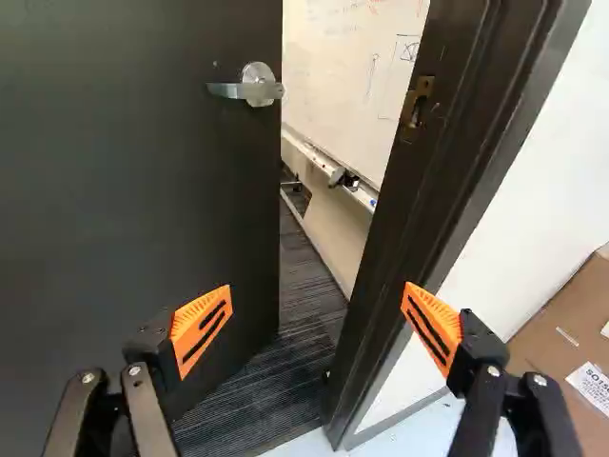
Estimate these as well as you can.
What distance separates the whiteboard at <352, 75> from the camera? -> 83.9 centimetres
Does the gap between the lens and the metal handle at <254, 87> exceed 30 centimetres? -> yes
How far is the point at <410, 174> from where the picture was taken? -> 27.7 centimetres
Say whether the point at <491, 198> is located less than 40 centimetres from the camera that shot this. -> yes
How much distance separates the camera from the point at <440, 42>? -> 21.8 centimetres
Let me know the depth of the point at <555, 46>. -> 16.0 centimetres
